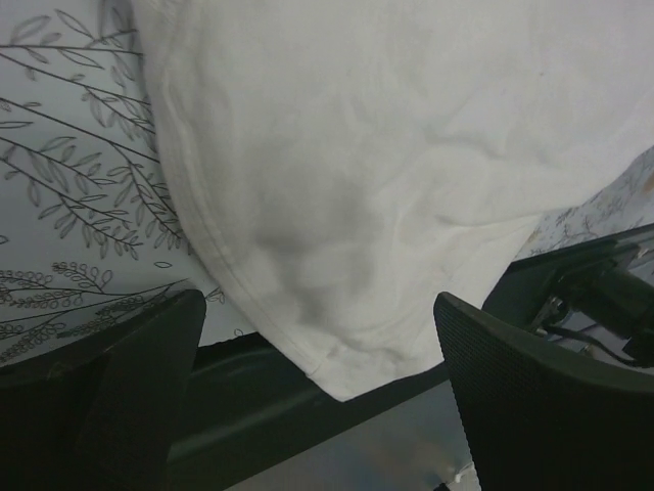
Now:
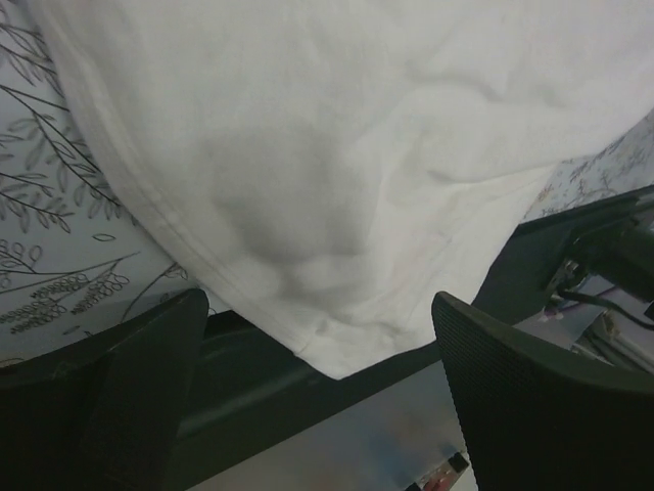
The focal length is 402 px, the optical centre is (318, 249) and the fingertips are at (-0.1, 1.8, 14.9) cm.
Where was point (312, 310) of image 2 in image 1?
[326, 335]
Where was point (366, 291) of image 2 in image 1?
[376, 319]
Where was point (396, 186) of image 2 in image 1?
[408, 228]
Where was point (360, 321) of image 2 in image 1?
[368, 347]
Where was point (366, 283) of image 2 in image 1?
[376, 312]
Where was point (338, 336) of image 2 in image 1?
[347, 360]
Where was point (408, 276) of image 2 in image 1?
[413, 307]
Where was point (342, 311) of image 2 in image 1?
[353, 337]
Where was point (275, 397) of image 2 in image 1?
[283, 416]
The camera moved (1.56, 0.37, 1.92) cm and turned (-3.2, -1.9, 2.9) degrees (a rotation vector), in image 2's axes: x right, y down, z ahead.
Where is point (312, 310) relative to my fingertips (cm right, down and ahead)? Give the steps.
Match in image 1: (326, 335)
Lens distortion: small
With the camera's turn undone = (326, 335) rotated by (3.2, 1.9, -2.9) degrees = (343, 311)
Shift in x = 343 - 312 = 31 px
Pixels from centre = 343 - 318 = 25 px
Depth = (focal length × move right - pixels from centre × move ahead) / shift = (402 × 1.56 - 25 × 1.92) / 31 = (627.12 - 48) / 31 = 579.12 / 31 = 18.7 cm
Right of the camera = (x - centre x) × depth / focal length = (312 - 318) × 18.7 / 402 = -0.3 cm
Down from the camera = (y - centre y) × depth / focal length = (310 - 249) × 18.7 / 402 = 2.8 cm
From the fingertips = (right, down, depth) - fingertips = (-0.3, 2.8, 18.7) - (-0.1, 1.8, 14.9) = (-0.2, 1.0, 3.8) cm
Between the fingers? no
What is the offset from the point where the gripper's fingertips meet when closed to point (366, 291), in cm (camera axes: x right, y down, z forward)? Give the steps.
Match in image 1: (376, 319)
Lens distortion: small
With the camera's turn undone = (376, 319) rotated by (3.2, 1.9, -2.9) degrees = (392, 293)
Shift in x = 392 - 366 = 26 px
Pixels from centre = 392 - 318 = 74 px
Depth = (focal length × move right - pixels from centre × move ahead) / shift = (402 × 1.56 - 74 × 1.92) / 26 = (627.12 - 142.08) / 26 = 485.04 / 26 = 18.7 cm
Right of the camera = (x - centre x) × depth / focal length = (366 - 318) × 18.7 / 402 = 2.2 cm
Down from the camera = (y - centre y) × depth / focal length = (291 - 249) × 18.7 / 402 = 2.0 cm
From the fingertips = (right, down, depth) - fingertips = (2.2, 2.0, 18.7) - (-0.1, 1.8, 14.9) = (2.3, 0.2, 3.8) cm
Between the fingers? no
